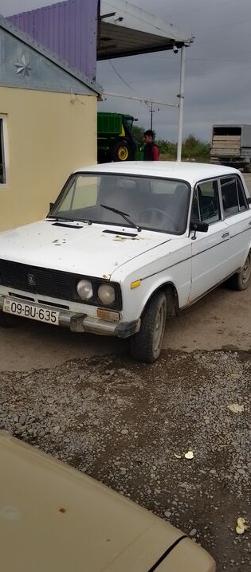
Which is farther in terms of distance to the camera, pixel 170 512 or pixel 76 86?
pixel 76 86

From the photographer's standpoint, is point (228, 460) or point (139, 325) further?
point (139, 325)

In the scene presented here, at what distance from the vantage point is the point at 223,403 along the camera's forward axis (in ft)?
12.3

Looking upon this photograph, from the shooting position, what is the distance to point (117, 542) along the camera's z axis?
1.42 m

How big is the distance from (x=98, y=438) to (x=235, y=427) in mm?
962

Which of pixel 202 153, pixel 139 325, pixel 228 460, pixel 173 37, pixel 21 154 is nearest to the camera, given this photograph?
pixel 228 460

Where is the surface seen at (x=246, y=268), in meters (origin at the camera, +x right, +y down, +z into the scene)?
(1.64, -0.24, 6.73)

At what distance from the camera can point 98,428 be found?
11.1ft

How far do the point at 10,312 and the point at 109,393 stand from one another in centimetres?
110

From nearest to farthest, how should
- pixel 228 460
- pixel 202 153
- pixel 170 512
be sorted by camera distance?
pixel 170 512, pixel 228 460, pixel 202 153

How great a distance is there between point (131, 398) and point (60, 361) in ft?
2.77

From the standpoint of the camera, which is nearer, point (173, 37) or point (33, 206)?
point (33, 206)

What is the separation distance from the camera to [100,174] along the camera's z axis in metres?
5.21

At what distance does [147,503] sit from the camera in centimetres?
267

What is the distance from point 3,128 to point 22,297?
14.3ft

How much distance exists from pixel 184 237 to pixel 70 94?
5.08 metres

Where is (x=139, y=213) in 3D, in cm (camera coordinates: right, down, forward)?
(14, -70, 477)

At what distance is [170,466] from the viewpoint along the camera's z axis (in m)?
3.01

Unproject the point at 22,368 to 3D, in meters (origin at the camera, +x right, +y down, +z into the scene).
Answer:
(-0.87, 0.70, 4.18)

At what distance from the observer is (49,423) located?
3.40 metres

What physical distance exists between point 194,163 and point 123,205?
1681 mm

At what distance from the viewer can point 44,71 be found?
794cm

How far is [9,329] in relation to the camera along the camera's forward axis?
4996mm
